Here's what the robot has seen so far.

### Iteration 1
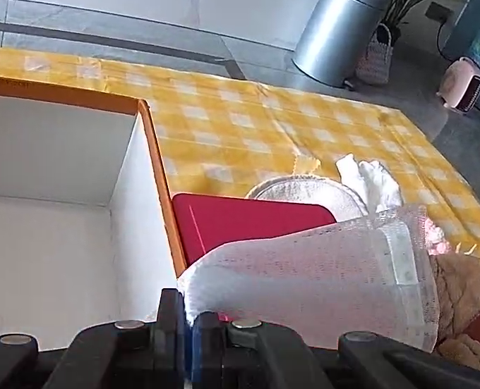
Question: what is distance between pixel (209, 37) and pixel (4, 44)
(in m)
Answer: 0.779 meters

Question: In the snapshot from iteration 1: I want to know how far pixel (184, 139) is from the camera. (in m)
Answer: 0.575 meters


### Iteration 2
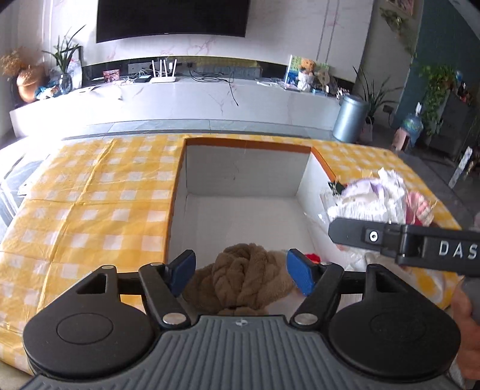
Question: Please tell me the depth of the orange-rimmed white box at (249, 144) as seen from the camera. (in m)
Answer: 0.345 meters

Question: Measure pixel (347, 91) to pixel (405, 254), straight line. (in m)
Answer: 2.241 meters

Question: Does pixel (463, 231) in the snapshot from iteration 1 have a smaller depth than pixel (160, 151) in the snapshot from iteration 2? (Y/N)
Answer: N

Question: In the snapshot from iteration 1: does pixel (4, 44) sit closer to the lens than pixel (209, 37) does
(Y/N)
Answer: Y

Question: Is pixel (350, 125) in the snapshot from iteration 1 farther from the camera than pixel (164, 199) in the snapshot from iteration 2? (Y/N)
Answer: Y

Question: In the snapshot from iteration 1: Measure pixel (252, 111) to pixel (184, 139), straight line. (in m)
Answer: 0.142 meters

